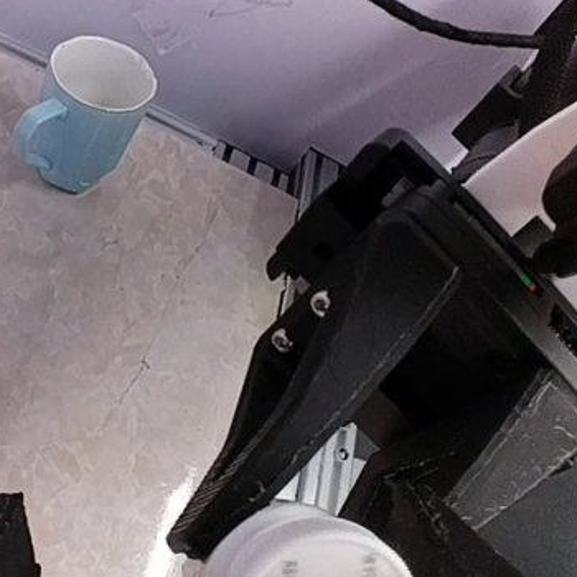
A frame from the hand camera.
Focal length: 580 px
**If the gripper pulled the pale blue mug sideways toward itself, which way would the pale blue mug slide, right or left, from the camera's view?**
right

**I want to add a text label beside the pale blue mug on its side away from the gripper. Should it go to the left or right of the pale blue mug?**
left

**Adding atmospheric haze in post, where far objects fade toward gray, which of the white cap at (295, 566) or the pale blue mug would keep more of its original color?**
the white cap

